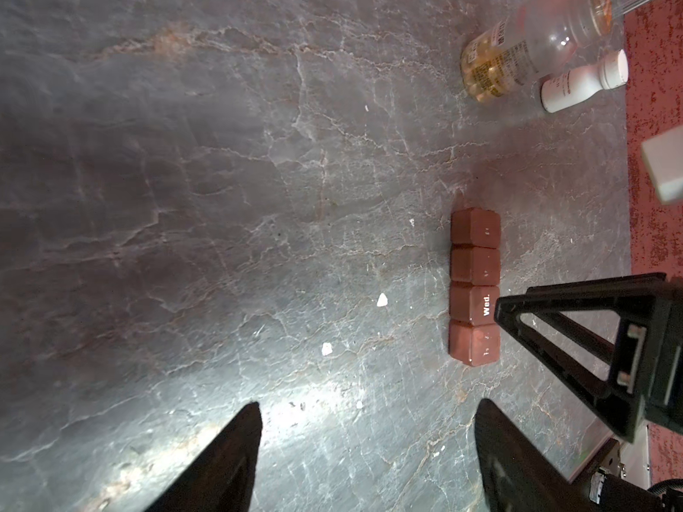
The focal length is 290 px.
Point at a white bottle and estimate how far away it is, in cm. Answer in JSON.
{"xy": [568, 89], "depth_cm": 32.6}
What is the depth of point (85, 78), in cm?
11.5
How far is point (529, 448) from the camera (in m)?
0.072
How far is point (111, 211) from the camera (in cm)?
11.9
